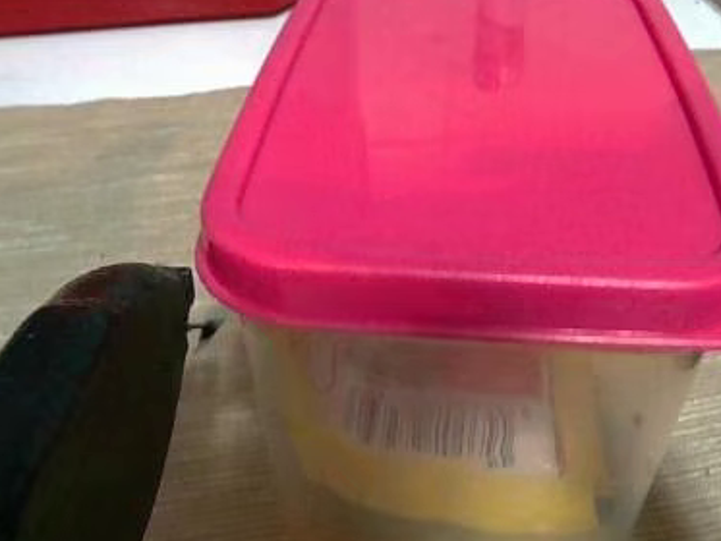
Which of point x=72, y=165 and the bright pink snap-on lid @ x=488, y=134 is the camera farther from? point x=72, y=165
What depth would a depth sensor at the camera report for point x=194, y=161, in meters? 0.201 metres
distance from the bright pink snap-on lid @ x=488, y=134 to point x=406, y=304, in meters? 0.033 metres
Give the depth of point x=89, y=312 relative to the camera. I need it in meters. 0.076 metres
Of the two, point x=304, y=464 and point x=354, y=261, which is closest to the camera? point x=354, y=261
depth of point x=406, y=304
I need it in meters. 0.074 metres
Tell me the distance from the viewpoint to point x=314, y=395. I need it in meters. 0.094 metres
